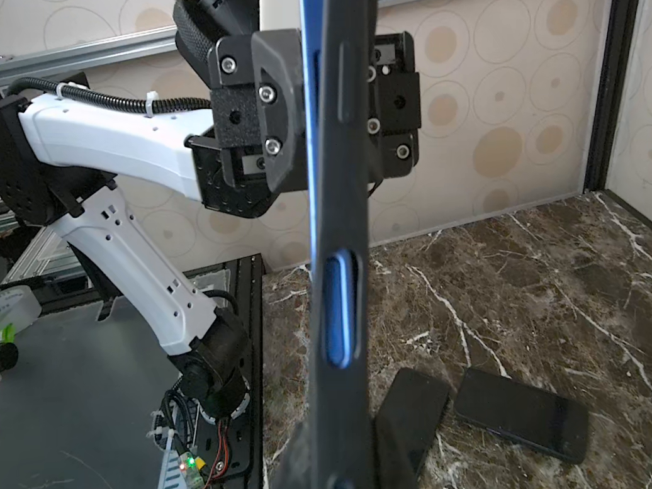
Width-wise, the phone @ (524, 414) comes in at 68 mm.
